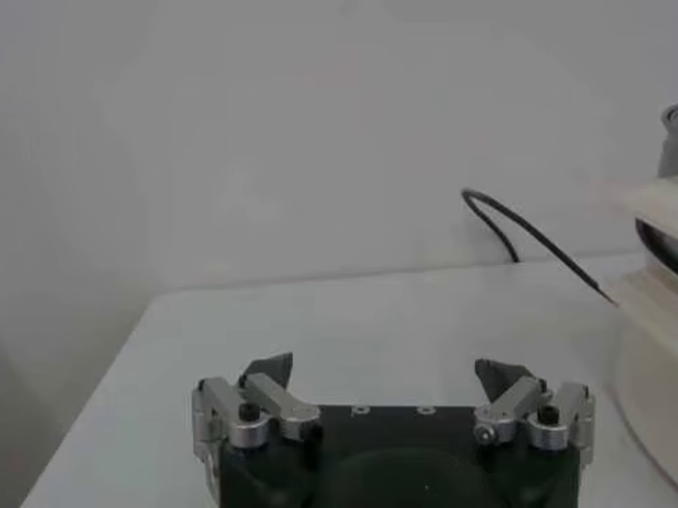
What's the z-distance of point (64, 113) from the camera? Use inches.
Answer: 19.1 inches
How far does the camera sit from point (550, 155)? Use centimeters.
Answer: 53.0 centimeters
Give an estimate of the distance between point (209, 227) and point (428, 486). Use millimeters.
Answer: 464 millimeters
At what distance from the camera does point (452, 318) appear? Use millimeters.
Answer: 477 millimeters
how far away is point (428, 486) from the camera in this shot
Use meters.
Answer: 0.121 meters
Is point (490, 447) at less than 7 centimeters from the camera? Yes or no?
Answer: No
